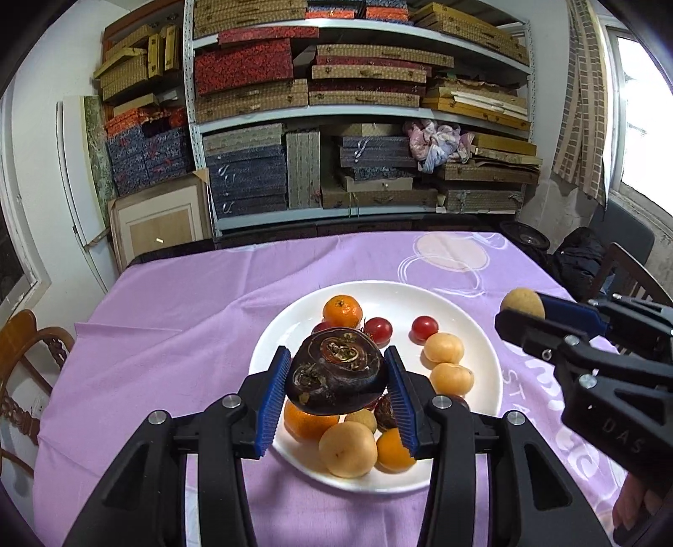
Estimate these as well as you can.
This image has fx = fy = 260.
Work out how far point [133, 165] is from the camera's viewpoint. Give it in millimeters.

979

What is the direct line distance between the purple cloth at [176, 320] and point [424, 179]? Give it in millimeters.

1329

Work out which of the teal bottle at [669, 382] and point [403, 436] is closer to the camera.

Not in frame.

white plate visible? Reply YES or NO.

YES.

